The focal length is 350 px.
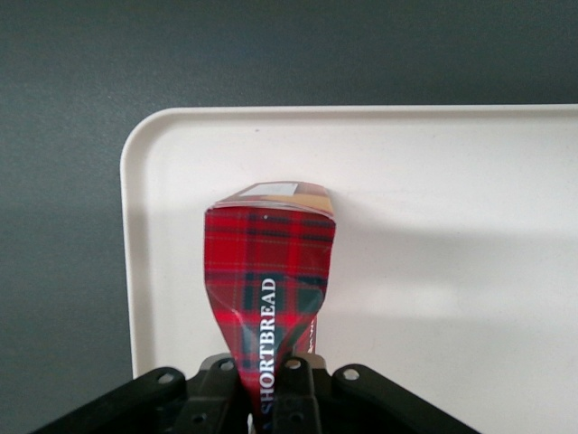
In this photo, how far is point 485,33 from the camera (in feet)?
0.667

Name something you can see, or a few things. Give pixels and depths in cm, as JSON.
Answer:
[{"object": "red cookie box", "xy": [269, 271], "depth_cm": 10.8}, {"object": "cream-beige tray", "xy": [433, 181], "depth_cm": 21.0}]

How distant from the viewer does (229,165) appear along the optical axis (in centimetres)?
20.7

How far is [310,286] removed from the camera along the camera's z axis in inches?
4.30

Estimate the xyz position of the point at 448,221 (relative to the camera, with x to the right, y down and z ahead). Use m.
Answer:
(0.095, 0.000, 0.212)

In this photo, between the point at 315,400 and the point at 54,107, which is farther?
the point at 54,107

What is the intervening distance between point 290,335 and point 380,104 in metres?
0.153

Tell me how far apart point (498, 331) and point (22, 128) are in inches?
12.41

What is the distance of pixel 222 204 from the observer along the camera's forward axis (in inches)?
4.42

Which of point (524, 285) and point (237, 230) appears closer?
point (237, 230)

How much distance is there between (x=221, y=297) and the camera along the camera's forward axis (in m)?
0.108

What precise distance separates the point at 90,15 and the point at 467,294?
27.9 cm

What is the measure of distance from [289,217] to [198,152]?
11.8cm

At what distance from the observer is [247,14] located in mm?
202

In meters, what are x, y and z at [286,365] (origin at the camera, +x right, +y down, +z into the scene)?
(-0.002, 0.048, 0.116)

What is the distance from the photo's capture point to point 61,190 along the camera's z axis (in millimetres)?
209

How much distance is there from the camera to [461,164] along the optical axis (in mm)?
209
